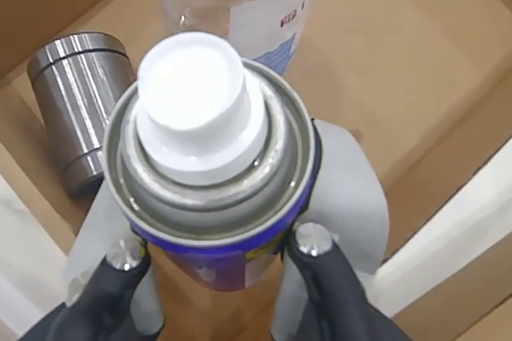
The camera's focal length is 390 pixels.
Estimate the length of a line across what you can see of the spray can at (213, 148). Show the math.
Real size ≈ 4.5 cm
Edges: (153, 243), (266, 68)
Apparent size = √((266 - 153)² + (243 - 68)²) = 208 px
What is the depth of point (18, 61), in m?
0.23
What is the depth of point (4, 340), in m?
0.21
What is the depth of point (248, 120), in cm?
7.1
